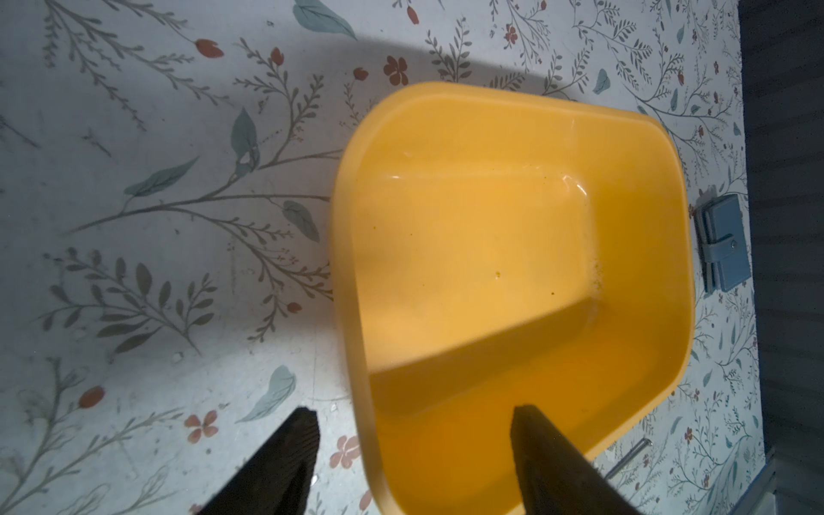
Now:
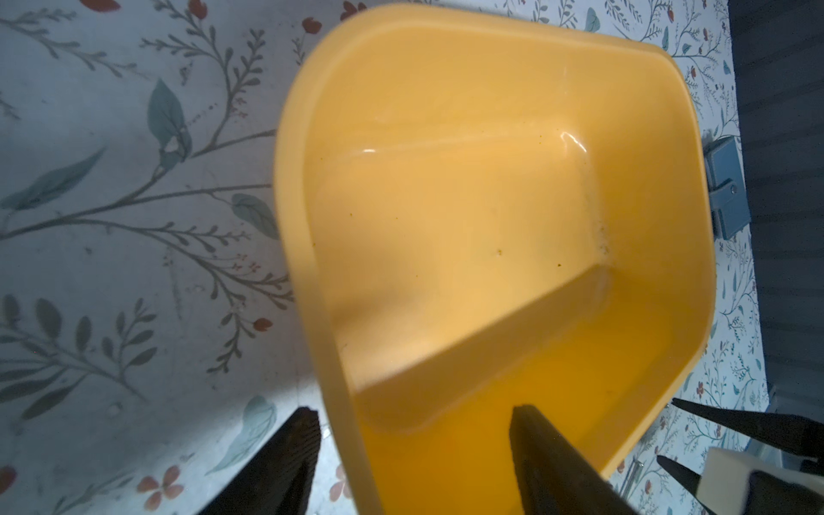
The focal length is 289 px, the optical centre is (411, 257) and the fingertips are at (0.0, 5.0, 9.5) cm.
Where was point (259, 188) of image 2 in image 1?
[304, 198]
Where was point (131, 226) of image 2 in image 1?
[208, 217]
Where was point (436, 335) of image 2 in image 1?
[436, 339]
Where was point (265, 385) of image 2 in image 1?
[290, 357]
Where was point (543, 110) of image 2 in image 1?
[547, 156]
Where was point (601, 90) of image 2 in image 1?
[599, 146]
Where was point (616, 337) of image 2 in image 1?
[598, 366]
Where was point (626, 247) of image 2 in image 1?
[617, 285]
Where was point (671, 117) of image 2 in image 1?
[659, 174]
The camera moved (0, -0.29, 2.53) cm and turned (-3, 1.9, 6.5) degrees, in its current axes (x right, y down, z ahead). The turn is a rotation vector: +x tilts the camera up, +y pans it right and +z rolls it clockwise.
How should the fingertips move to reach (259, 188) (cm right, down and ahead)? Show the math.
Match in image 1: (304, 198)
Lens distortion: small
With the camera's turn undone = (304, 198) rotated by (3, -1.9, -6.5) degrees = (285, 195)
Parallax in x = 285 − 259 = 26 px
Pixels from centre = 285 − 411 = -126 px
Depth = (focal length × move right − pixels from centre × move ahead) / parallax = (289 × 0 − (-126) × 2.53) / 26 = (0 − (-318.78)) / 26 = 318.78 / 26 = 12.3 cm
Right of the camera ≈ -6.5 cm
Down from the camera ≈ -2.7 cm
Offset = (right, down, depth) − fingertips = (-6.5, -2.7, 12.3) − (0.0, 5.0, 9.5) = (-6.5, -7.7, 2.8) cm
Between the fingers? no
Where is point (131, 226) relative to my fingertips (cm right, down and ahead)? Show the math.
Match in image 1: (208, 217)
Lens distortion: small
With the camera's turn undone = (208, 217) rotated by (3, -1.9, -6.5) degrees = (188, 225)
Parallax in x = 188 − 131 = 57 px
Pixels from centre = 188 − 411 = -223 px
Depth = (focal length × move right − pixels from centre × move ahead) / parallax = (289 × 0 − (-223) × 2.53) / 57 = (0 − (-564.19)) / 57 = 564.19 / 57 = 9.9 cm
Right of the camera = (x − centre x) × depth / focal length = (131 − 411) × 9.9 / 289 = -9.6 cm
Down from the camera = (y − centre y) × depth / focal length = (226 − 257) × 9.9 / 289 = -1.1 cm
Offset = (right, down, depth) − fingertips = (-9.6, -1.1, 9.9) − (0.0, 5.0, 9.5) = (-9.6, -6.1, 0.4) cm
Between the fingers? no
